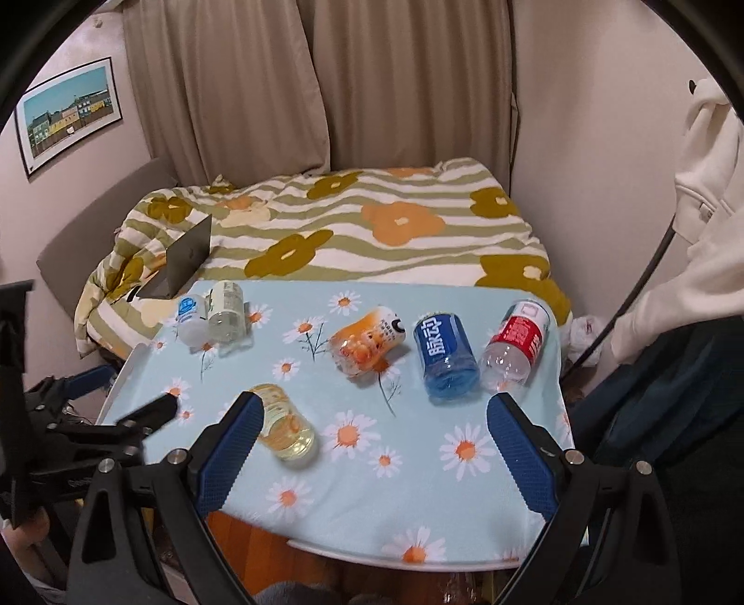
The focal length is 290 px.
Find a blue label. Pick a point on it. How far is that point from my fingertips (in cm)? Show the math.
Where the fingertips would meet: at (374, 396), depth ≈ 12.9 cm
Blue label: at (435, 334), depth ≈ 32.3 cm
Ahead = object depth - fingertip depth = 32.3 - 12.9 = 19.4 cm
Right of the fingertips ≈ 7.1 cm
Down from the fingertips ≈ -1.6 cm
Total distance = √(ahead² + right² + down²) = √(19.4² + 7.1² + (-1.6)²) = 20.7 cm
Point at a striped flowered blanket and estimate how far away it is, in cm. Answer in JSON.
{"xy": [445, 225], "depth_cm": 91.0}
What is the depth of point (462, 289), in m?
0.46
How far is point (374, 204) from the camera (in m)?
1.01
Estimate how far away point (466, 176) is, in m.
1.15
